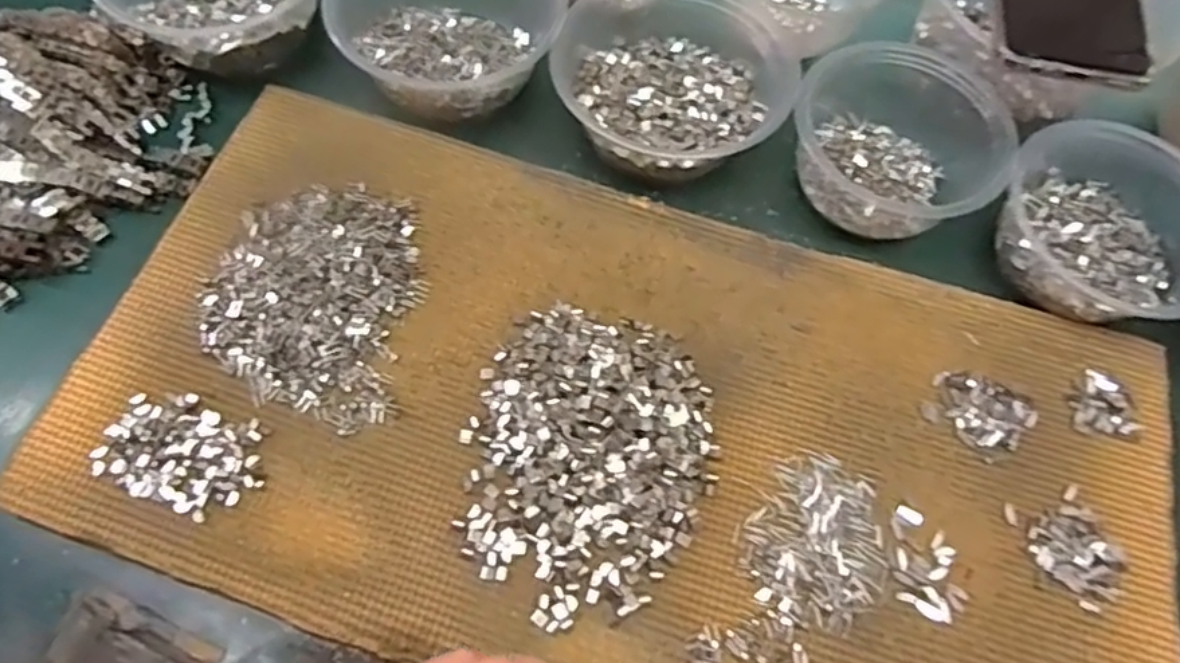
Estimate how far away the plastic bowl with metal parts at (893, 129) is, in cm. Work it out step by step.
Opposite edges: (795, 141), (1018, 141)
Actual span ~ 12.7 cm
Span in pixels = 1018 - 795 = 223 px
Focal length ~ 780 px
Depth = focal length * actual span / span in pixels = 780 * 12.7 / 223 = 44.4 cm
